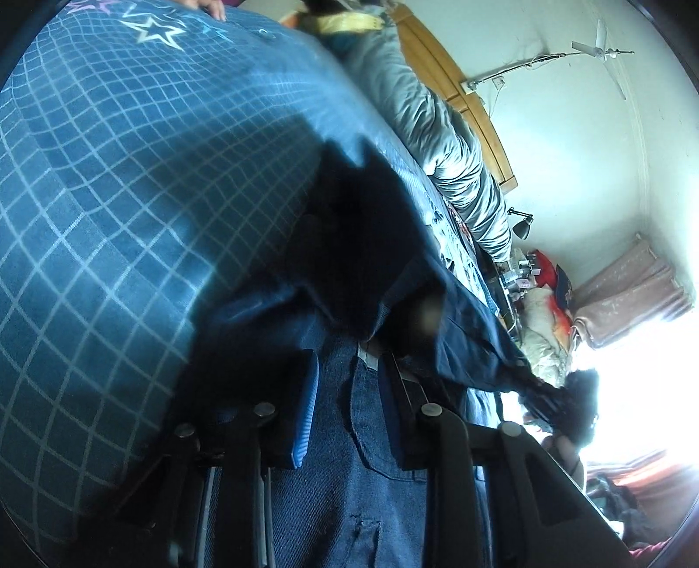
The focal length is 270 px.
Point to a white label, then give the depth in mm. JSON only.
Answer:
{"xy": [365, 354], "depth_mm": 171}

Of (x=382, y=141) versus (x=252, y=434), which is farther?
(x=382, y=141)

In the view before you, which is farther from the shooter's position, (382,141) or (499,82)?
(499,82)

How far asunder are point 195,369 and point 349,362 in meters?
0.09

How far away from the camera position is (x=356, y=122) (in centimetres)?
45.2

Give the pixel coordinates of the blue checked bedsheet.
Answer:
(109, 197)

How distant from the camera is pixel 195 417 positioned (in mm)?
81

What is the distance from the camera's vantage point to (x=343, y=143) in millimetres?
318

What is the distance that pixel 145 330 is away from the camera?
0.07 metres

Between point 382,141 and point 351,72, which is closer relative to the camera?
point 382,141

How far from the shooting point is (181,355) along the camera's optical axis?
83 millimetres

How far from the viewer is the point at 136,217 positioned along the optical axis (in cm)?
7.7

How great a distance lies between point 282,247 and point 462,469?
0.450 ft

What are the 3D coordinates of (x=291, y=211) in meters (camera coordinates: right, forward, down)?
(-0.037, 0.170, -0.054)

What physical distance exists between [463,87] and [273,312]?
1.89m

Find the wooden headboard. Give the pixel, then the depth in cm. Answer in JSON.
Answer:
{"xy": [481, 114], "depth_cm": 134.6}

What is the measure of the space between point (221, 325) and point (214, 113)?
136 millimetres

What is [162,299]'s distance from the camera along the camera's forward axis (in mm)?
81

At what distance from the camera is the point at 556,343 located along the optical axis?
5.117ft

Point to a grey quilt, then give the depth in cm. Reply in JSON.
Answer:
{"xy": [437, 131], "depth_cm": 93.5}

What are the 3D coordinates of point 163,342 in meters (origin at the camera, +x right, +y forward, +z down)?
(-0.064, 0.078, 0.017)
